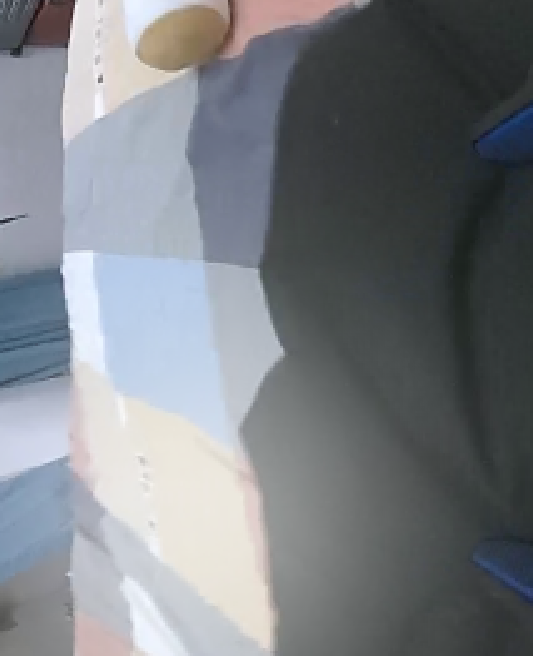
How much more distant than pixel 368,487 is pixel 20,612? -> 44.3 inches
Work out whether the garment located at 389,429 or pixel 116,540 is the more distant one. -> pixel 116,540
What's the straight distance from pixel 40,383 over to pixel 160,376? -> 65.6 inches
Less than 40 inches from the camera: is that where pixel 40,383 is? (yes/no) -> no
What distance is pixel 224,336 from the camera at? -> 16.0 inches
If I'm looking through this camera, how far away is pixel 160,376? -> 20.2 inches
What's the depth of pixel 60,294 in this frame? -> 79.3 inches
